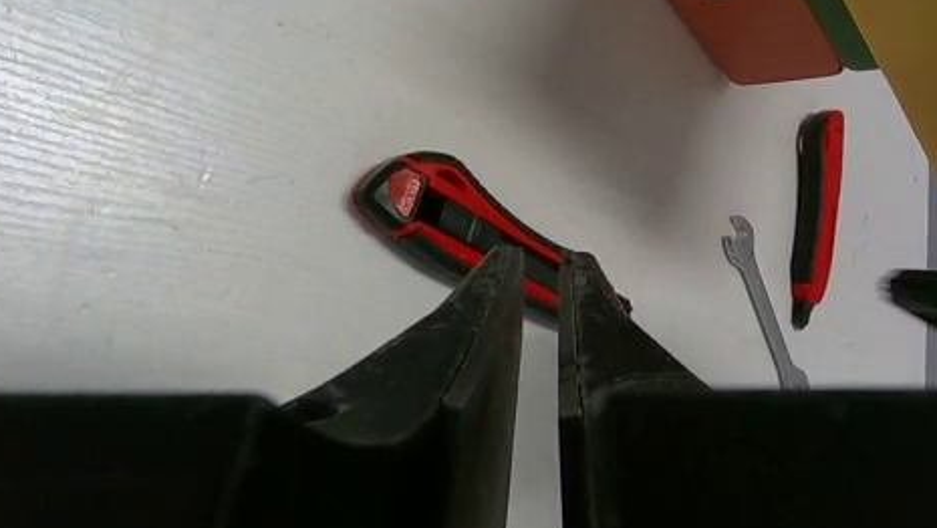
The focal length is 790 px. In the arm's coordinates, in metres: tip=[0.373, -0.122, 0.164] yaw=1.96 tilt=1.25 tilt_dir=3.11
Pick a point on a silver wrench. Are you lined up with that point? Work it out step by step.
Silver wrench: at (738, 246)
Spot straight below the gripper: (182, 281)
Gap right in the image ≈ 0.338 m
Gap up in the image ≈ 0.032 m
Image right, in the arm's axes = (cos(yaw), sin(yaw)) = (cos(1.96), sin(1.96)) = (-0.379, 0.925)
Image up, in the arm's axes = (-sin(yaw), cos(yaw)) = (-0.925, -0.379)
Move = gap right · image right + gap up · image up = 0.338 · (-0.379, 0.925) + 0.032 · (-0.925, -0.379) = (-0.158, 0.301) m
New position = tip + move = (0.373, -0.122) + (-0.158, 0.301) = (0.215, 0.179) m
Distance to move = √((-0.158)² + 0.301²) = 0.340 m
Lined up (within 0.02 m)? 0.340 ≥ 0.02, so no
